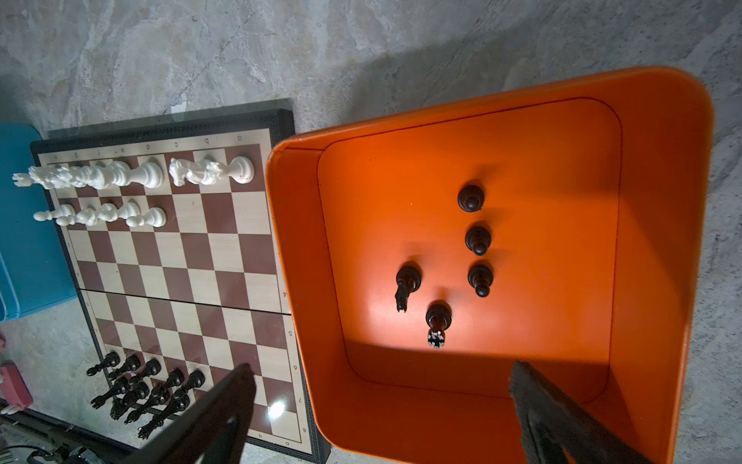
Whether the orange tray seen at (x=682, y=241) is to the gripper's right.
yes

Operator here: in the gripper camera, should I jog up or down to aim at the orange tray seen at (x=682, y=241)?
up

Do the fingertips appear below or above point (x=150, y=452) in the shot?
above

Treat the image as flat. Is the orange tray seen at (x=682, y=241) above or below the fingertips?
above

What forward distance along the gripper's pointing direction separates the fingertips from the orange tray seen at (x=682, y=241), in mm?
24 millimetres

